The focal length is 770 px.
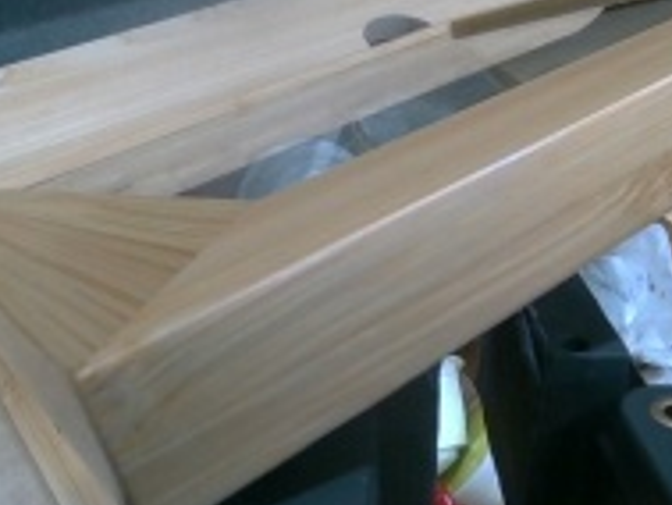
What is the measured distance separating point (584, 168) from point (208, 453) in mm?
45

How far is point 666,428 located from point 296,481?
0.110ft

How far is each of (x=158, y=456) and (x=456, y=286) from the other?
0.030 metres

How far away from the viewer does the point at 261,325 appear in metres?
0.061

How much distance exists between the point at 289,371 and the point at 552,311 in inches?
1.32

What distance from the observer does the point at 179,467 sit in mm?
60

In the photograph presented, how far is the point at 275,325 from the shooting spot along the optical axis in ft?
0.202

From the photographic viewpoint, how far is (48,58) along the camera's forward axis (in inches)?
16.82

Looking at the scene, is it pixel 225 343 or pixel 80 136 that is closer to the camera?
pixel 225 343

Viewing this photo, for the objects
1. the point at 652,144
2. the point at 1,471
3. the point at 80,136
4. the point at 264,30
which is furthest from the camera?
the point at 264,30

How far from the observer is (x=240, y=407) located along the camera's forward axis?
61 mm

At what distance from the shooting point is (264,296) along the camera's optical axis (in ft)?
0.199

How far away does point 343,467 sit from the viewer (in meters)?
0.067

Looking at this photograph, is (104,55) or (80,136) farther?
(104,55)

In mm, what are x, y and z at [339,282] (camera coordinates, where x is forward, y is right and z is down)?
(64, 0, 2)

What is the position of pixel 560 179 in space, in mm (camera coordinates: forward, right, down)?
(75, 22, -7)

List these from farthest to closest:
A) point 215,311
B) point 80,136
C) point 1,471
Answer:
1. point 80,136
2. point 1,471
3. point 215,311

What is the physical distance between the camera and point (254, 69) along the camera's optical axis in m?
0.436

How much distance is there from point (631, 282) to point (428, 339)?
0.211m

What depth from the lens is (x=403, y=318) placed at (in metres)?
0.068

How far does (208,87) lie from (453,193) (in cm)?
37.3

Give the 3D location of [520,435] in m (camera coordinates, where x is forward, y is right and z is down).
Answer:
(0.081, 0.020, 0.019)

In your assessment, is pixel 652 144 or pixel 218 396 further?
pixel 652 144
